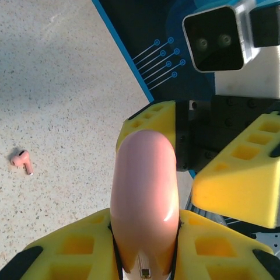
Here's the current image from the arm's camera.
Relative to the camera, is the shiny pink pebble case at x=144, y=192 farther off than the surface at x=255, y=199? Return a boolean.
False

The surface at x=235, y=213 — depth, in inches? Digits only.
3.9

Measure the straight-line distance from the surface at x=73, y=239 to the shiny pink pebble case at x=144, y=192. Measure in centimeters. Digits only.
2.8

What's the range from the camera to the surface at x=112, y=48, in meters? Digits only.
0.629

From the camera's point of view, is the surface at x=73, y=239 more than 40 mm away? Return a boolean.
True

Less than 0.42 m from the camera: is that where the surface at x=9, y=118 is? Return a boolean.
True

